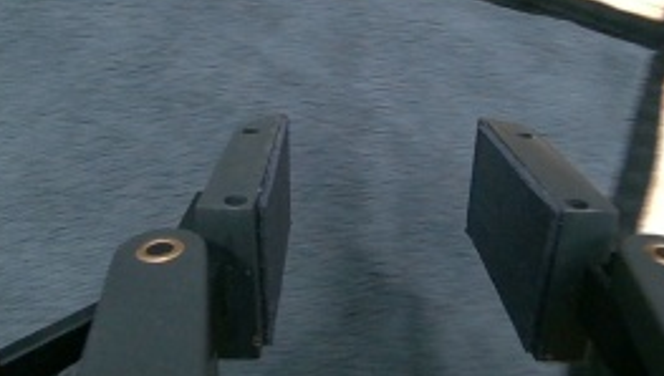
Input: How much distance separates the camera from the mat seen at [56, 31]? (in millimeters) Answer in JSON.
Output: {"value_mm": 165}
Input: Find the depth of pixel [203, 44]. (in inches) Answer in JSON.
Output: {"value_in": 6.5}
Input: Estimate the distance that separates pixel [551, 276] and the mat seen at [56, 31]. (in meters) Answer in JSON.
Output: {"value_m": 0.157}
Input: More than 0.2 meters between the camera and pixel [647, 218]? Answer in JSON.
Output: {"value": false}
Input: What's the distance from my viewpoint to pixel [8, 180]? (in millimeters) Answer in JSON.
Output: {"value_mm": 142}
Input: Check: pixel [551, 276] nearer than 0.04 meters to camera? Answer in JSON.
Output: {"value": false}
